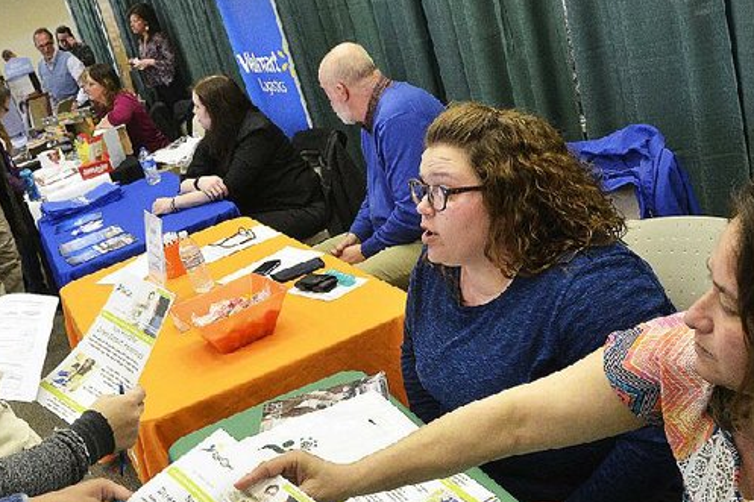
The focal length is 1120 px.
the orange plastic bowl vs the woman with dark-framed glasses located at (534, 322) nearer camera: The woman with dark-framed glasses
